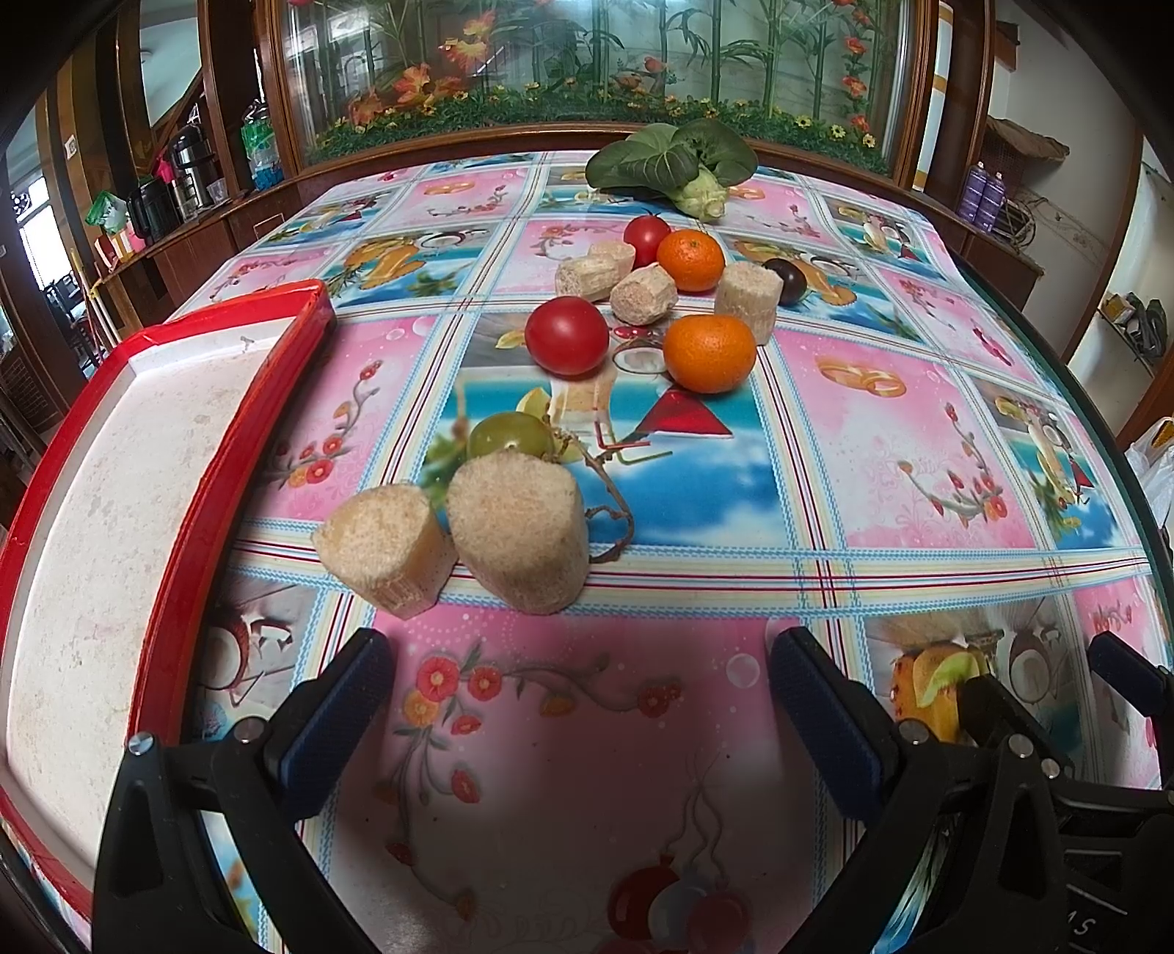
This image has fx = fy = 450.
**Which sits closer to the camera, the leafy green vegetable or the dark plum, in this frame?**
The dark plum is nearer the lens.

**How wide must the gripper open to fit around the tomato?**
It's about 3.1cm across.

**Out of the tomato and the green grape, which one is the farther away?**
The tomato is further away.

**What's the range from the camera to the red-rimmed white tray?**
About 12.6cm from the camera.

